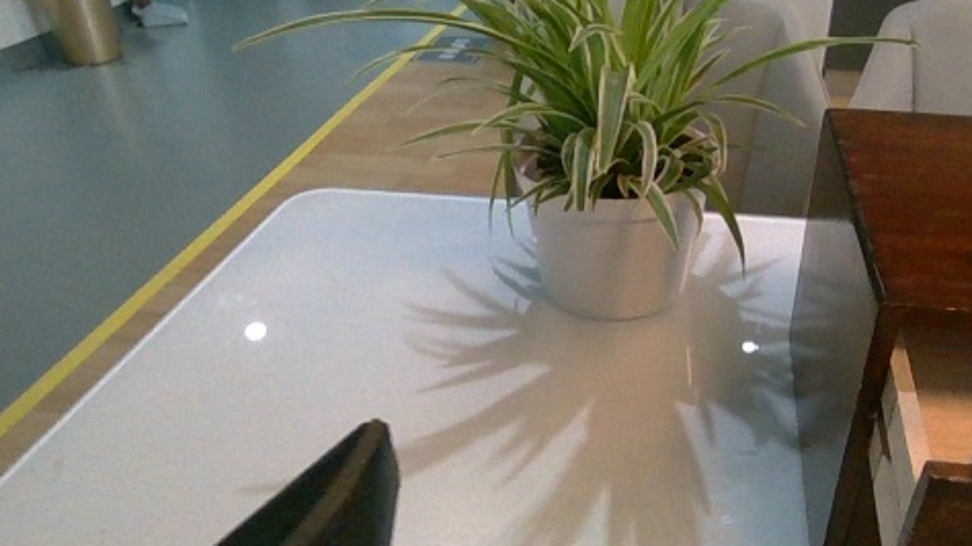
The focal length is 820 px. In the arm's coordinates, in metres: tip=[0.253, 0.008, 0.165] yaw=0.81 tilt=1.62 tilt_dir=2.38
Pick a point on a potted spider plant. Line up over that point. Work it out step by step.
Potted spider plant: at (610, 124)
Going straight down, the gripper lands: below the image
Error right in the image ≈ 0.000 m
Error up in the image ≈ 0.427 m
Image right, in the arm's axes = (cos(yaw), sin(yaw)) = (cos(0.81), sin(0.81)) = (0.689, 0.724)
Image up, in the arm's axes = (-sin(yaw), cos(yaw)) = (-0.724, 0.689)
Move = error right × image right + error up × image up = 0.000 × (0.689, 0.724) + 0.427 × (-0.724, 0.689) = (-0.309, 0.294) m
Goal = tip + move = (0.253, 0.008) + (-0.309, 0.294) = (-0.056, 0.302) m
Distance to move = √((-0.309)² + 0.294²) = 0.427 m
Lined up before moving (within 0.02 m)? 0.427 ≥ 0.02, so no
